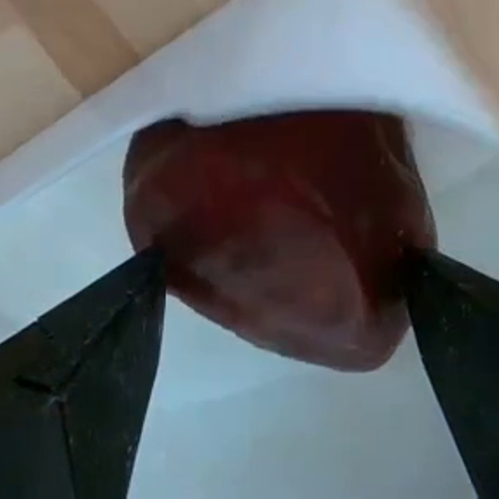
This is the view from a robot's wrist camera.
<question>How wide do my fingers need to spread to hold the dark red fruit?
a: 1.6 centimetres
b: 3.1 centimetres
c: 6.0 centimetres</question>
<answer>c</answer>
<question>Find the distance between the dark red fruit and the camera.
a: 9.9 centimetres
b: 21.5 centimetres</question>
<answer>a</answer>
